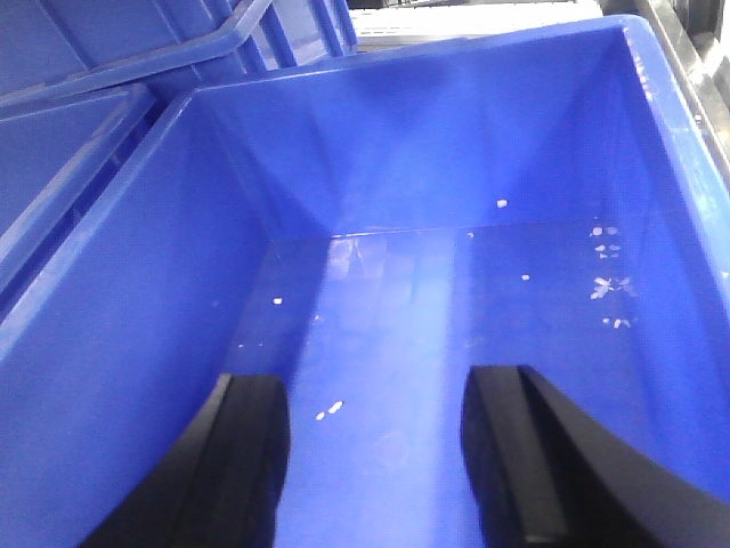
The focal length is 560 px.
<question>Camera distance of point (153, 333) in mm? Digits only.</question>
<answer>392</answer>
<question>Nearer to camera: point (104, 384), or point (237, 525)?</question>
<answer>point (237, 525)</answer>
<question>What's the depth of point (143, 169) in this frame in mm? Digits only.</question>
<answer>399</answer>
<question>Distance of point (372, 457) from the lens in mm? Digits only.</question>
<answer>378</answer>
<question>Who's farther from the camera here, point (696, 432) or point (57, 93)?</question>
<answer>point (57, 93)</answer>
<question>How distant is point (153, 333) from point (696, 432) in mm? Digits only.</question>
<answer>328</answer>
